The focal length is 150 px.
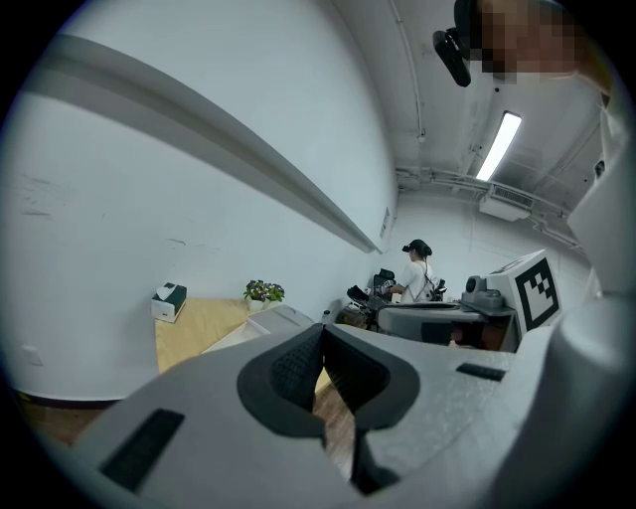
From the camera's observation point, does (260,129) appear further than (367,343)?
Yes

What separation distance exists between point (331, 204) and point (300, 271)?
22.37 inches

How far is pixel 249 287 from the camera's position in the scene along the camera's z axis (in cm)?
66.1

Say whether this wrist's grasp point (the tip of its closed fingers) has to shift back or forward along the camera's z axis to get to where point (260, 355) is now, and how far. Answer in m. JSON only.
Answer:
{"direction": "back", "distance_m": 0.045}

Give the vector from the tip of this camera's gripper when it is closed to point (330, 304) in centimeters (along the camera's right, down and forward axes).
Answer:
(12.5, 60.2, 170.6)

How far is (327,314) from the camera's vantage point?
1.809 meters

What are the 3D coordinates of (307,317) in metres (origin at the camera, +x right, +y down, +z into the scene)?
(-0.055, 0.293, 0.640)

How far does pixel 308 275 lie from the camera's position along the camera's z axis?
1274mm

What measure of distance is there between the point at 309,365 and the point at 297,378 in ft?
0.043

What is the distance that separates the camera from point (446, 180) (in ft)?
6.906

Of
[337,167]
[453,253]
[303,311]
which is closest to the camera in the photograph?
[337,167]

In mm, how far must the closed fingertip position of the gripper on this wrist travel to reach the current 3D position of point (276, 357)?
55

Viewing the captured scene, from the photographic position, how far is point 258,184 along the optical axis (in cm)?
69.7

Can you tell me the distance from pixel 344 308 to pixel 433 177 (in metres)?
2.721

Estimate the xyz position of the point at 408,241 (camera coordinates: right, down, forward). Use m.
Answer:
(1.896, -0.245, 2.913)

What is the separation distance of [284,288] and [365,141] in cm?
150.6

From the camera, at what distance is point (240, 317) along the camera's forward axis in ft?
1.886

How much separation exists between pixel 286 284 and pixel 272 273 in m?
0.179

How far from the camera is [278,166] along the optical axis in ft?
2.294

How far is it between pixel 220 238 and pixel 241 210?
16.9cm

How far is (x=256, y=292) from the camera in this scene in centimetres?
65.3

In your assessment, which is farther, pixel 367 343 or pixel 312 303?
pixel 312 303

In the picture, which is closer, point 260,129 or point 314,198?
point 260,129

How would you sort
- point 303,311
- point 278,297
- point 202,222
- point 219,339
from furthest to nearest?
point 303,311
point 278,297
point 202,222
point 219,339

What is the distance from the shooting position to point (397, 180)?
279.5 centimetres

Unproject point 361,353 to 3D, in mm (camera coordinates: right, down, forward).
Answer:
(22, 53, 69)

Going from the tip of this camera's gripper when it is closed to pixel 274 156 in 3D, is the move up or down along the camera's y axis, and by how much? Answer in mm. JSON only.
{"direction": "up", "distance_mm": 496}
